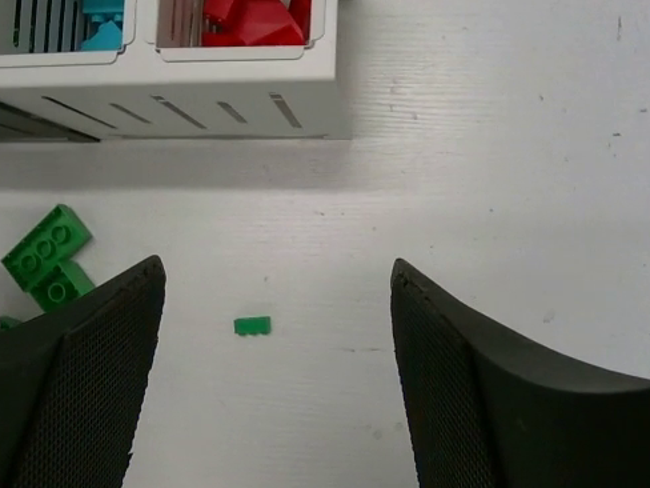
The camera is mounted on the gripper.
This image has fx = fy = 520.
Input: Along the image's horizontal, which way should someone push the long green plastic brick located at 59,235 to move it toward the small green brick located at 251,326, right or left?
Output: right
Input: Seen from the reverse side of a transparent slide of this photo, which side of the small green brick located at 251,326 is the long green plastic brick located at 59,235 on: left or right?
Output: right
